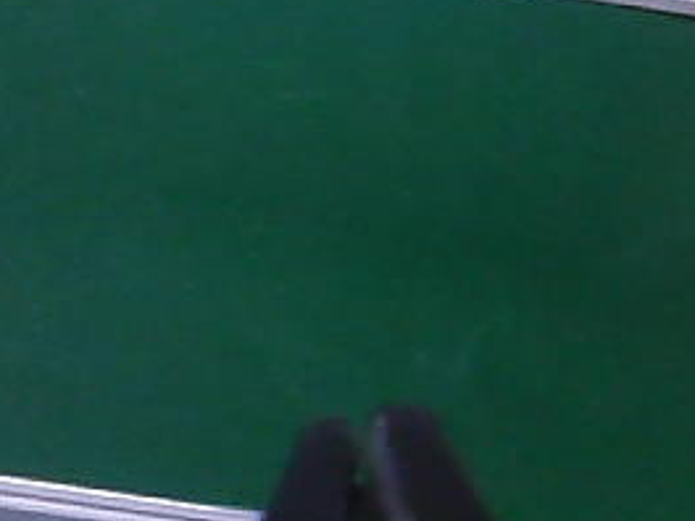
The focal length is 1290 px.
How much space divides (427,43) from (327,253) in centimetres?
6.6

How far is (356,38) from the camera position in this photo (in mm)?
328

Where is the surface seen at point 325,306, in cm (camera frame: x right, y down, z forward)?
(-0.5, 1.0, 29.6)

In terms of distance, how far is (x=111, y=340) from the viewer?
0.944 feet

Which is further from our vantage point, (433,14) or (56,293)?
(433,14)

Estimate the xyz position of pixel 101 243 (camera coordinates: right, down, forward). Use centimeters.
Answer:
(-5.6, -0.4, 29.7)

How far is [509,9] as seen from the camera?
1.102 ft

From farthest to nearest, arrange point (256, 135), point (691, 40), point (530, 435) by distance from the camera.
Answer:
point (691, 40)
point (256, 135)
point (530, 435)

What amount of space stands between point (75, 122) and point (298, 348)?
78 millimetres

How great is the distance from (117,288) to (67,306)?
12mm

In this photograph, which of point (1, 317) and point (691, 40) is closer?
point (1, 317)

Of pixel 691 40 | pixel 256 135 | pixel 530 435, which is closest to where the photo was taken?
pixel 530 435

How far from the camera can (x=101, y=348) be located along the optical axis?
0.287 metres

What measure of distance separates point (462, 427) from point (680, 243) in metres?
0.073

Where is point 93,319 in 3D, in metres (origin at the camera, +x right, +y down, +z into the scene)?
(-0.056, 0.013, 0.289)

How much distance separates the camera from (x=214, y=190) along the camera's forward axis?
0.306 metres

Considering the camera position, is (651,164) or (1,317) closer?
(1,317)

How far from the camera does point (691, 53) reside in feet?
1.101

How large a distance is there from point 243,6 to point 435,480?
0.806ft

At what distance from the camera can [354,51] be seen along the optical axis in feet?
1.070

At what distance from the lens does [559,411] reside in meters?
0.291

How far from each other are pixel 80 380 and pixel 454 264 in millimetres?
89

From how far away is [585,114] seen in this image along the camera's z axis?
32.5 centimetres
